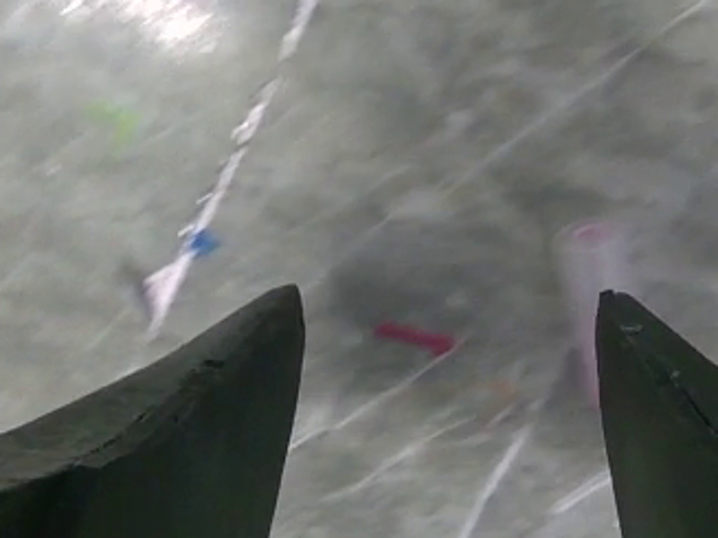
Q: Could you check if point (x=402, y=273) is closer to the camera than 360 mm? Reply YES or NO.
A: YES
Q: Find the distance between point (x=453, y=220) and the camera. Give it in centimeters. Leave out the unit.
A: 16.4
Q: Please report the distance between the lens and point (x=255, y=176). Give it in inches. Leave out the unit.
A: 6.4
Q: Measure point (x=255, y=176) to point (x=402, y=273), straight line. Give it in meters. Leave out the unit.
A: 0.034
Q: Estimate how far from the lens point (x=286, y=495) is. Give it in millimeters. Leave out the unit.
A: 195
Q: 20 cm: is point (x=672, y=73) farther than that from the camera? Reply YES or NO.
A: NO
